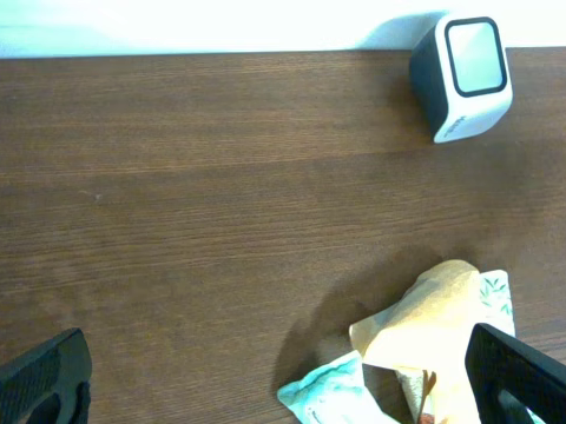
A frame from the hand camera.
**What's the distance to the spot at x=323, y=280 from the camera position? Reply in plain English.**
It's about 39.4 cm away.

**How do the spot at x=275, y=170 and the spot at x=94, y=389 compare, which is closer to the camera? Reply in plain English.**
The spot at x=94, y=389 is in front.

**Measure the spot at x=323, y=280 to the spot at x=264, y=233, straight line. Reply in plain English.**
About 7.8 cm, straight-line.

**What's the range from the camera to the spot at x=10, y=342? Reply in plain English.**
It's 32.6 cm away.

